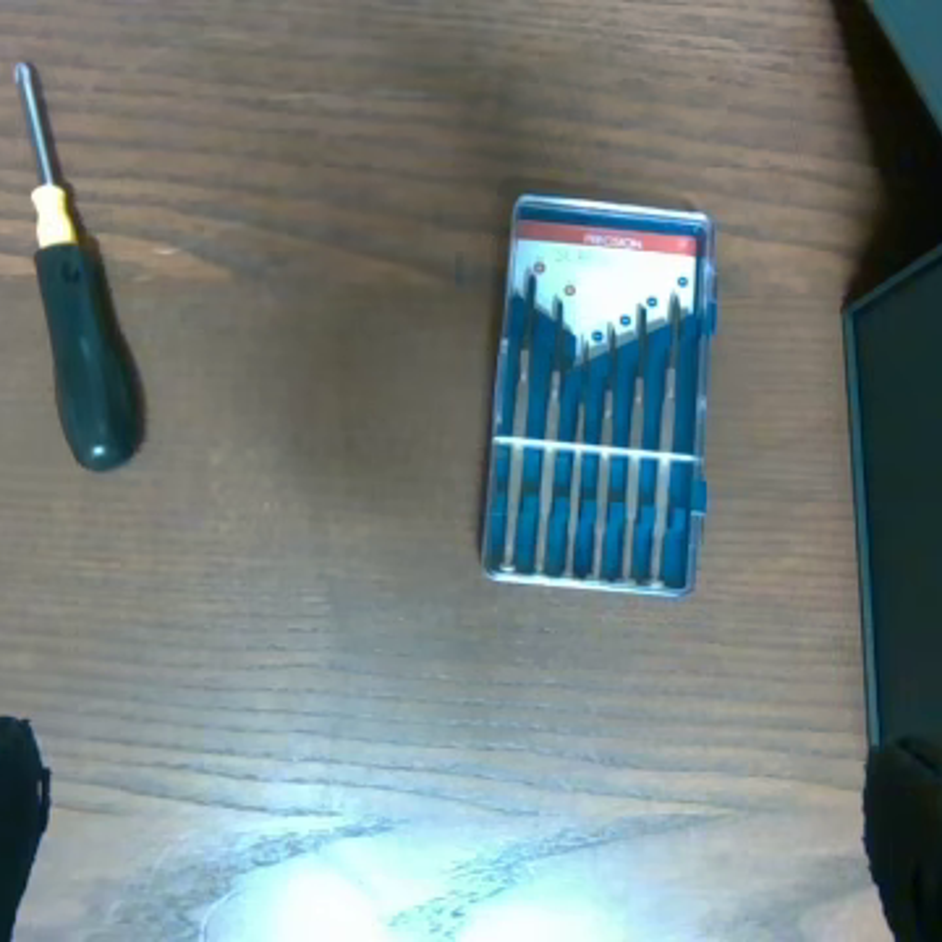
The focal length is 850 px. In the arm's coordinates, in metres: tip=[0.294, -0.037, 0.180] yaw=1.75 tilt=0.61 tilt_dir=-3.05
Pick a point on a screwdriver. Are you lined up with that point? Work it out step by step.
Screwdriver: at (98, 401)
Spot straight below the gripper: (424, 657)
Offset right in the picture ≈ -0.106 m
Offset up in the picture ≈ 0.080 m
Picture right, in the arm's axes = (cos(yaw), sin(yaw)) = (cos(1.75), sin(1.75)) = (-0.178, 0.984)
Picture up, in the arm's axes = (-sin(yaw), cos(yaw)) = (-0.984, -0.178)
Move = offset right × picture right + offset up × picture up = -0.106 × (-0.178, 0.984) + 0.080 × (-0.984, -0.178) = (-0.060, -0.119) m
New position = tip + move = (0.294, -0.037) + (-0.060, -0.119) = (0.234, -0.156) m
Distance to move = √((-0.060)² + (-0.119)²) = 0.133 m
Lined up (within 0.02 m)? 0.133 ≥ 0.02, so no
